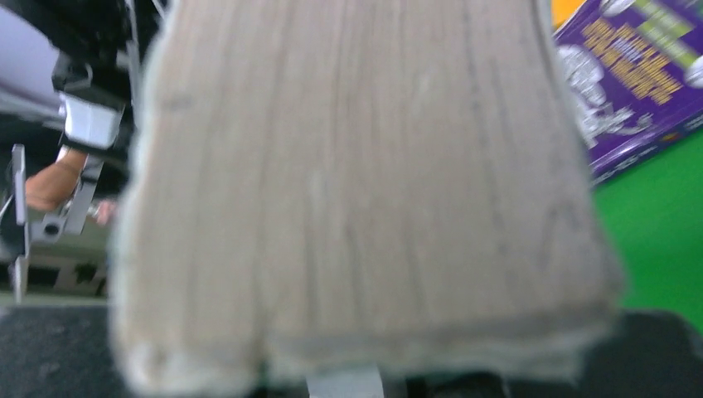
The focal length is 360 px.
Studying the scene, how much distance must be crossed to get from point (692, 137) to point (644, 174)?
33 mm

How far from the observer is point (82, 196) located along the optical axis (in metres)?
0.718

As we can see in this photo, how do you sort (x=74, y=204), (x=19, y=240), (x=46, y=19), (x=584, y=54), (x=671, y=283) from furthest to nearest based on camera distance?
(x=74, y=204), (x=19, y=240), (x=584, y=54), (x=46, y=19), (x=671, y=283)

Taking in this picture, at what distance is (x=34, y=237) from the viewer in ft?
2.244

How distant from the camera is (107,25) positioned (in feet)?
0.852

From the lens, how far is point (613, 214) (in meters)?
0.255

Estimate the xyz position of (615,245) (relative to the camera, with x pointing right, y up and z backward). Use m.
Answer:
(0.187, -0.031, -0.249)

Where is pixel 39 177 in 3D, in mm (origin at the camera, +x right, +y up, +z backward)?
(-496, 37, -568)

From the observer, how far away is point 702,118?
0.222 m

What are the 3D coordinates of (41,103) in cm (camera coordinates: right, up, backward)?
(-54.4, 17.1, -62.8)

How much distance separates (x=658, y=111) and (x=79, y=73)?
0.439 m

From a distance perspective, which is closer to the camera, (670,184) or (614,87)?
(670,184)

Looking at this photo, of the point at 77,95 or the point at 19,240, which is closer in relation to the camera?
the point at 77,95

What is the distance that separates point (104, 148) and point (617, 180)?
585 millimetres

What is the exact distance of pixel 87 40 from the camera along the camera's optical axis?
26.2 cm

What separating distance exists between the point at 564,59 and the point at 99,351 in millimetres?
353

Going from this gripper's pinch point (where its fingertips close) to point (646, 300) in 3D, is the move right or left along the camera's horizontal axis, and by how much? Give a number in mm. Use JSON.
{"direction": "right", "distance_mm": 191}

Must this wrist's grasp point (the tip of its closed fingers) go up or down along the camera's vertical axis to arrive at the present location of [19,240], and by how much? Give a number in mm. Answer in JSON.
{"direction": "down", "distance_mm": 42}

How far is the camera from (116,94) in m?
0.317

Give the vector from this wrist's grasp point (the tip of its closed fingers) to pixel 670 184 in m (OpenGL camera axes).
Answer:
(0.213, 0.027, -0.085)

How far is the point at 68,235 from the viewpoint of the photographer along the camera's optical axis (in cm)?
72.3

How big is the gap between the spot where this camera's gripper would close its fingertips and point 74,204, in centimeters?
79.0

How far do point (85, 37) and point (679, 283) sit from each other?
0.430 meters

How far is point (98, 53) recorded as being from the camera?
280 millimetres

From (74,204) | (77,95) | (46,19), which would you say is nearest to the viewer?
(46,19)

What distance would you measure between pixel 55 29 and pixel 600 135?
39.7 centimetres

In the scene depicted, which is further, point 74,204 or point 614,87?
point 74,204
